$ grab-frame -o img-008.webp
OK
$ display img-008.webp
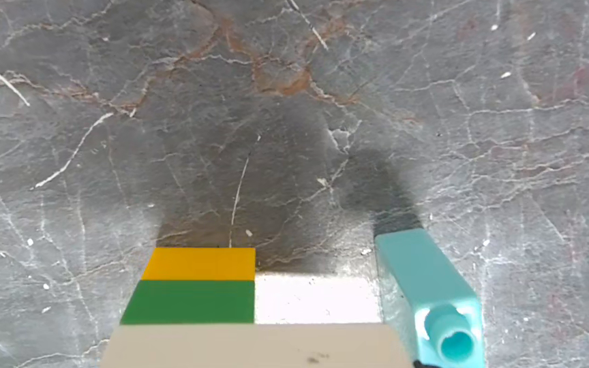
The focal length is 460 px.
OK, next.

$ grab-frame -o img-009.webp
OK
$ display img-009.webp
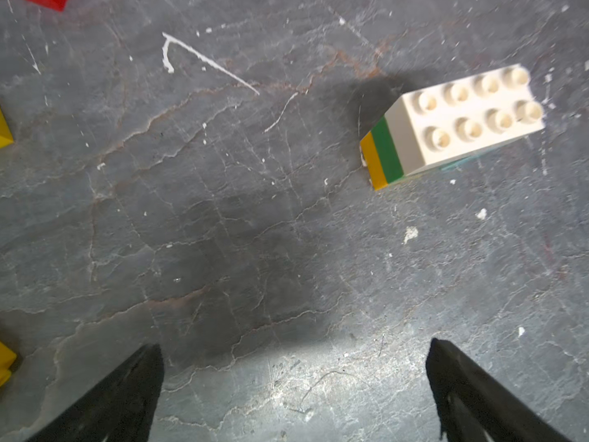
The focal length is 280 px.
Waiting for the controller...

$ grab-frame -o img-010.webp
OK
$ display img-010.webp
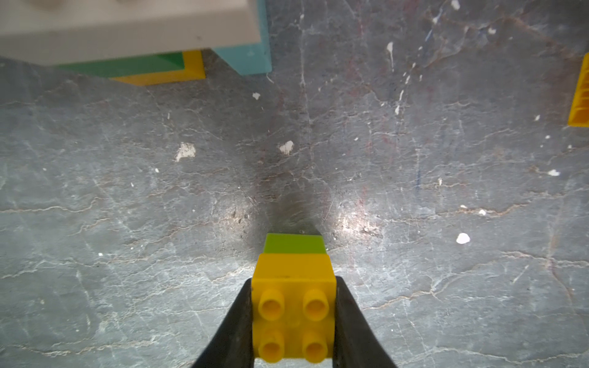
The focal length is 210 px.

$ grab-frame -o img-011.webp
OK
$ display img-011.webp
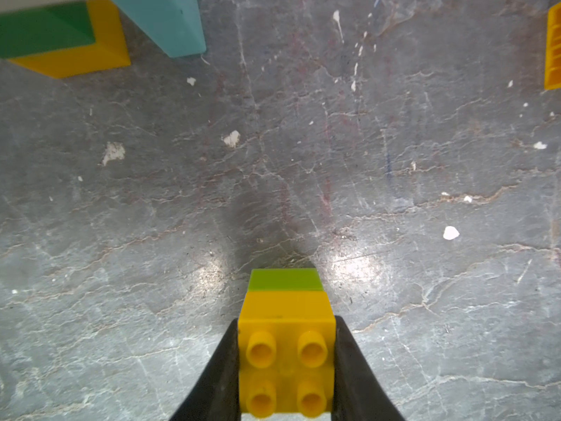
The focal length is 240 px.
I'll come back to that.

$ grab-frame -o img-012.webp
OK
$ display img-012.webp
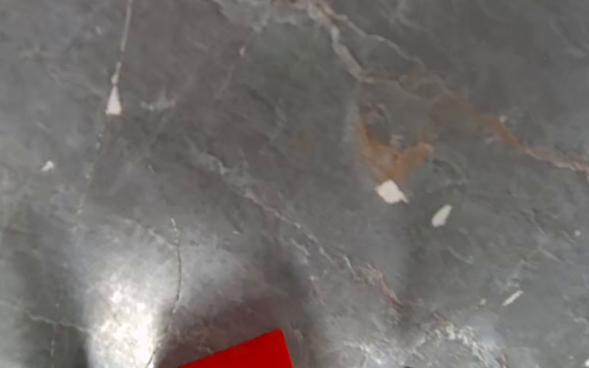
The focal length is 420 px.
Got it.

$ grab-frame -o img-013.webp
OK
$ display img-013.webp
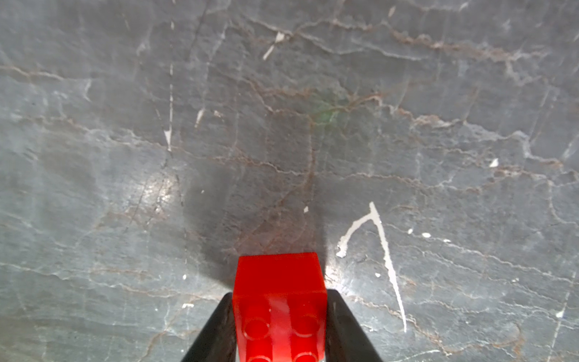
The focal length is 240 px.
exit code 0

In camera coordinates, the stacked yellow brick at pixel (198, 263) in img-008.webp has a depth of 5.3 inches.
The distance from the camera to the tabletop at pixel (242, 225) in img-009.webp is 6.5 inches.
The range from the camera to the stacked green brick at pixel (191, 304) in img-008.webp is 4.6 inches.
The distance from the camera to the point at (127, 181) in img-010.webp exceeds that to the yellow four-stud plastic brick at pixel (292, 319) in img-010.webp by 1.3 inches.
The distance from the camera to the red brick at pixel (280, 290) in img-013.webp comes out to 3.3 inches.
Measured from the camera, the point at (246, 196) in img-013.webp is 3.5 inches away.
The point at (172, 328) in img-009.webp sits 6.2 inches from the camera.
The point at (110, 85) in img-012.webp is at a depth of 2.7 inches.
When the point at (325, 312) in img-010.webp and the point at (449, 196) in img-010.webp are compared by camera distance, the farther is the point at (449, 196) in img-010.webp.
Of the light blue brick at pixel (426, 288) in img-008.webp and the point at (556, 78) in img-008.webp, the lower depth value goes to the light blue brick at pixel (426, 288) in img-008.webp.
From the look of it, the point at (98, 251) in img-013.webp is 3.6 inches from the camera.
